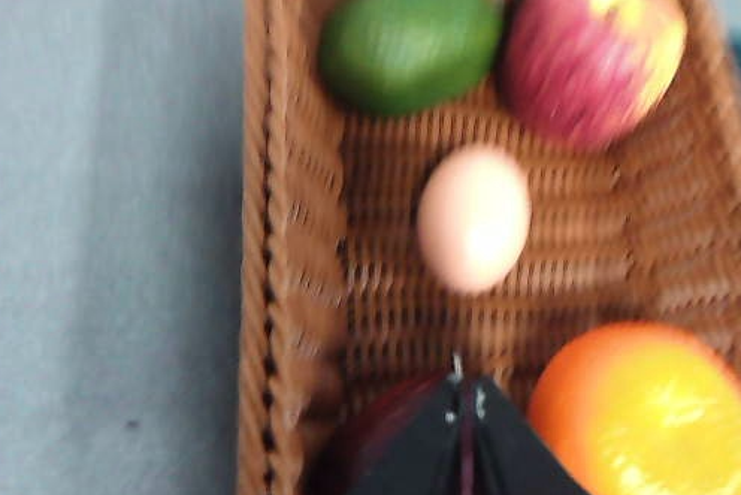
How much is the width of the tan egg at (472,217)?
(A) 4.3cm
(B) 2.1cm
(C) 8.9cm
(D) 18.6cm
(A) 4.3cm
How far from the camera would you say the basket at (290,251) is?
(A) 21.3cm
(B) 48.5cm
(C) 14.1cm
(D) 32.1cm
(A) 21.3cm
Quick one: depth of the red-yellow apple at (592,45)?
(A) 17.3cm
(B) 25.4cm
(B) 25.4cm
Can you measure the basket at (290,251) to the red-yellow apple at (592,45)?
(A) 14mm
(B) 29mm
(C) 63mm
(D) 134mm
(D) 134mm
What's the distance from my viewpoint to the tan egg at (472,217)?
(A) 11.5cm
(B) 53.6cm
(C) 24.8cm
(C) 24.8cm
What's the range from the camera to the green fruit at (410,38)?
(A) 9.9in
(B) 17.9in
(A) 9.9in
